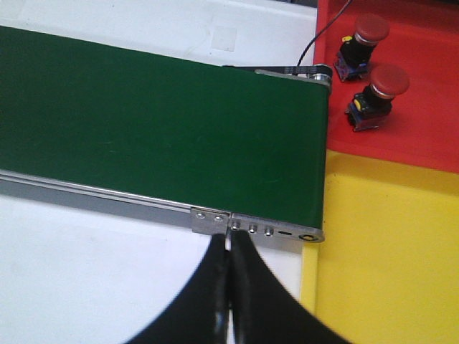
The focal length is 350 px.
- Give me the side offset to the red button at pixel (371,28), measured from the fingertips. [centimeters] Reply in plain English.
- For the red button at pixel (371,28): 15.1 cm to the right.
- Give me the side offset to the yellow plastic tray at pixel (381,284), measured from the fingertips. [centimeters] Reply in plain English.
- For the yellow plastic tray at pixel (381,284): 14.3 cm to the right.
- Give me the side offset to the red tray at pixel (418,135), measured from the fingertips. [centimeters] Reply in plain English.
- For the red tray at pixel (418,135): 21.9 cm to the right.
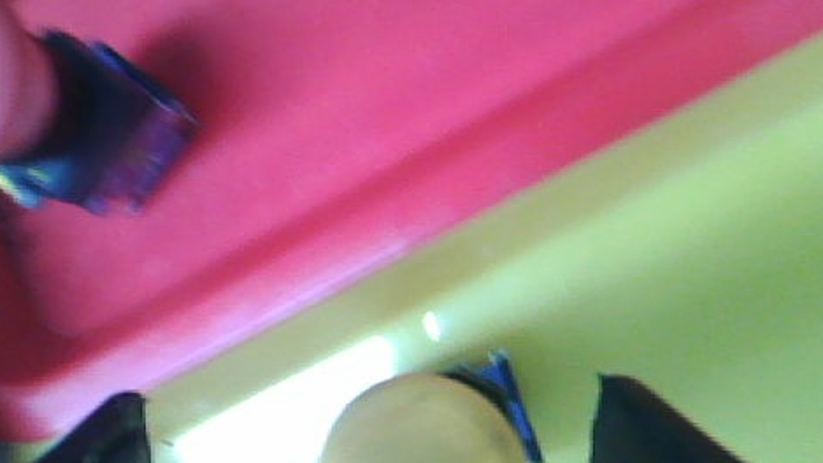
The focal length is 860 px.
- Give me the side offset to the red tray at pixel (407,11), measured from the fingertips. [centimeters] Tell me briefly.
- For the red tray: 0.8 cm to the right.
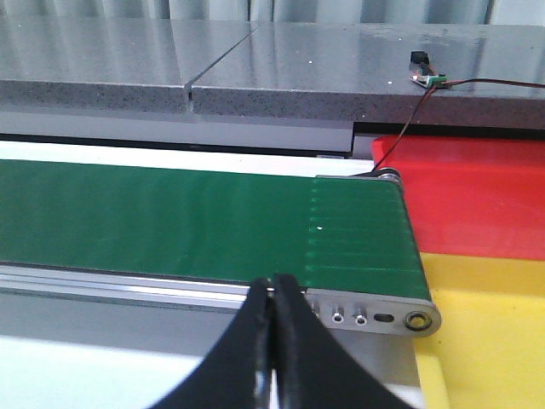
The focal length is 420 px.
- Give me the side offset to the red plastic tray at pixel (475,191), measured from the fingertips. [centimeters] Reply in plain English.
- For the red plastic tray at pixel (475,191): 23.4 cm to the right.
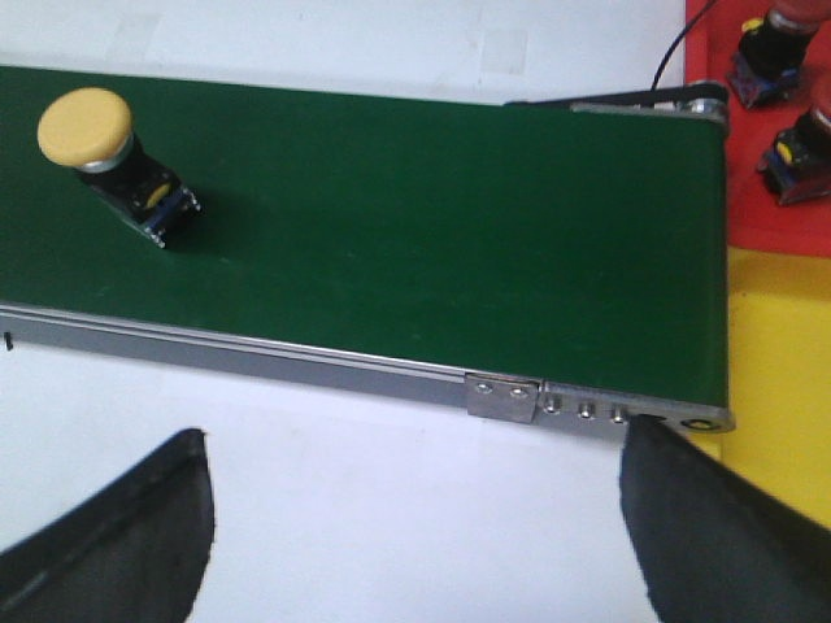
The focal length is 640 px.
- Give me the side offset to the yellow button at pixel (85,126), measured from the fingertips. [centimeters] Reply in plain English.
- For the yellow button at pixel (85,126): 13.4 cm to the left.
